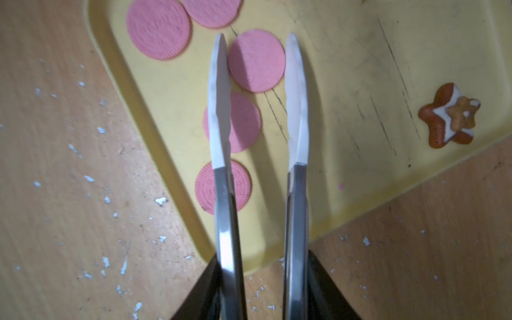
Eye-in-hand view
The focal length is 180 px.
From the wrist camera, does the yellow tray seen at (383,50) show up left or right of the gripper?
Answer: Right.
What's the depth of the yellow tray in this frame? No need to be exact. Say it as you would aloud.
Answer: Fifteen centimetres.
